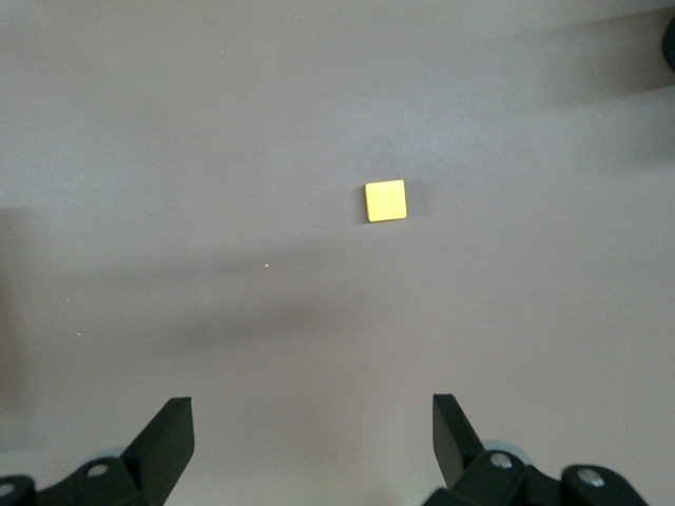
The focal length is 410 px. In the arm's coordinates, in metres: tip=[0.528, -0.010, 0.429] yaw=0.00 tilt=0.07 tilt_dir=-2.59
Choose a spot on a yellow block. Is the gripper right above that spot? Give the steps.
Yellow block: pixel (385, 200)
Spot straight below the gripper: (346, 250)
Error right in the picture ≈ 0.053 m
Error up in the picture ≈ 0.073 m
Picture right, in the arm's axes = (cos(yaw), sin(yaw)) = (cos(0.00), sin(0.00)) = (1.000, 0.000)
Picture up, in the arm's axes = (-sin(yaw), cos(yaw)) = (0.000, 1.000)
Move = error right · picture right + error up · picture up = 0.053 · (1.000, 0.000) + 0.073 · (0.000, 1.000) = (0.053, 0.073) m
Goal = tip + move = (0.528, -0.010) + (0.053, 0.073) = (0.581, 0.063) m
Distance to move = √(0.053² + 0.073²) = 0.090 m
Lined up (within 0.02 m)? 0.090 ≥ 0.02, so no
